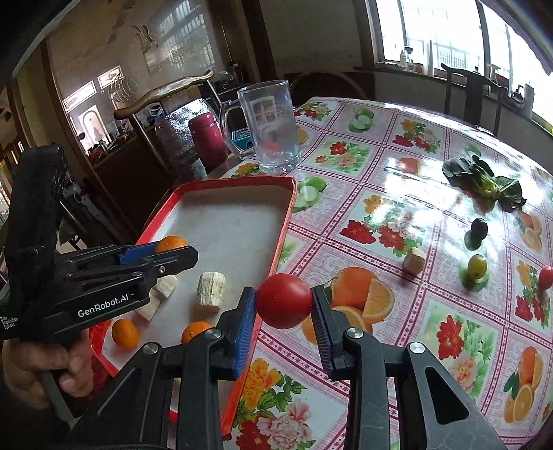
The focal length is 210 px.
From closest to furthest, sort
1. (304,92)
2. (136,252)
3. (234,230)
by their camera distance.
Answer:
(136,252)
(234,230)
(304,92)

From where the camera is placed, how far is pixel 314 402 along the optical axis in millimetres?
121

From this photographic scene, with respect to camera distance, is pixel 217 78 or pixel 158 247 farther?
pixel 217 78

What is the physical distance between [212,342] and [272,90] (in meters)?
0.307

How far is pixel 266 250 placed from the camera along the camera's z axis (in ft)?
0.785

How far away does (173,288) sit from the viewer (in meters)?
0.220

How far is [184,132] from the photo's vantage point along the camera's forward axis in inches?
25.35

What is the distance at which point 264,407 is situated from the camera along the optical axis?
0.124 meters

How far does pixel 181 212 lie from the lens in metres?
0.331

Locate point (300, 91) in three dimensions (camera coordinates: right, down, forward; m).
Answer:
(0.196, -1.152, 1.566)

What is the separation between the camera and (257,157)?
357mm

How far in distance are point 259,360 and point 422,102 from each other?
5.299 ft

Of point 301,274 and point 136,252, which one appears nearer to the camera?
point 136,252

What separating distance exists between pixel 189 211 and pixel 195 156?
0.466 meters

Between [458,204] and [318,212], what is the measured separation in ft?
0.703

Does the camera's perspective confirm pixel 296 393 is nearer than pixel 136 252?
Yes

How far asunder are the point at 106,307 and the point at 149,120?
4.260 feet

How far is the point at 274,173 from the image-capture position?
0.361m

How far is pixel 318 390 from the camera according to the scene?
0.127 metres

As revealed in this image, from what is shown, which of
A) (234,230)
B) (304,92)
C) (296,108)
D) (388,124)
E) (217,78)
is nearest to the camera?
(234,230)

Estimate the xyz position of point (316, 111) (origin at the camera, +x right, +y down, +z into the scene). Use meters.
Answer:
(0.090, -0.262, 0.433)

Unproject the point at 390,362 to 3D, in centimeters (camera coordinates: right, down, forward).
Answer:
(4.3, 5.1, 5.9)

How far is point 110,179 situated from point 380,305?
1.243m
